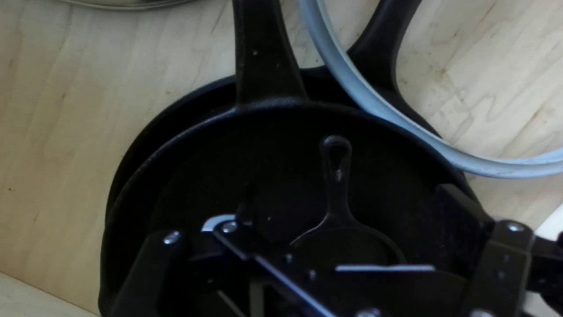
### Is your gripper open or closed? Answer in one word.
Open

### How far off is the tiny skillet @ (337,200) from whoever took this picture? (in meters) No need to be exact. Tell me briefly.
Around 0.22m.

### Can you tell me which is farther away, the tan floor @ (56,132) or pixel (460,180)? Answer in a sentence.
The tan floor @ (56,132) is more distant.

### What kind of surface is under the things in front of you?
A light wooden surface

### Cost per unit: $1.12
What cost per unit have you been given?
The cost per unit is $1.12.

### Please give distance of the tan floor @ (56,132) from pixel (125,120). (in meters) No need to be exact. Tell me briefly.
0.05m or so.

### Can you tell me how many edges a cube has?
A cube has 12 edges.

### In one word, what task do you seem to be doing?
Stacking

